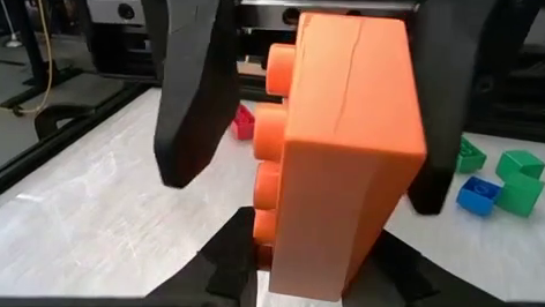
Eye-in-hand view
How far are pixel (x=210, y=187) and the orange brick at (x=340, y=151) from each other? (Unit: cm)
37.2 cm.
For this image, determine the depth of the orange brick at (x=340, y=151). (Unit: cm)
5.2 cm.
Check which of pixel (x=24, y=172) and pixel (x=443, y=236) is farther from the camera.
Pixel (x=24, y=172).
